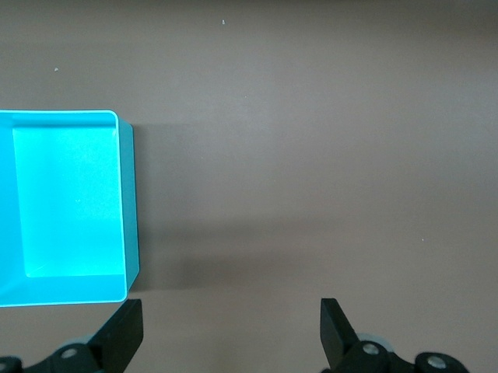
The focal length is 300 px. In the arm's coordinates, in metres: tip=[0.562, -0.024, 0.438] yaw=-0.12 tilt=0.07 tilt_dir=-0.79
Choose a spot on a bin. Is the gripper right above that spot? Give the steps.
Bin: at (128, 202)
Spot straight below the gripper: (234, 192)
Offset right in the image ~ -0.192 m
Offset up in the image ~ -0.006 m
Image right, in the arm's axes = (cos(yaw), sin(yaw)) = (cos(-0.12), sin(-0.12)) = (0.993, -0.120)
Image up, in the arm's axes = (-sin(yaw), cos(yaw)) = (0.120, 0.993)
Move = offset right * image right + offset up * image up = -0.192 * (0.993, -0.120) + (-0.006) * (0.120, 0.993) = (-0.191, 0.017) m
Target = tip + move = (0.562, -0.024) + (-0.191, 0.017) = (0.371, -0.007) m
Distance to move = sqrt((-0.191)**2 + 0.017**2) = 0.192 m
Lined up (within 0.02 m)? 0.192 >= 0.02, so no
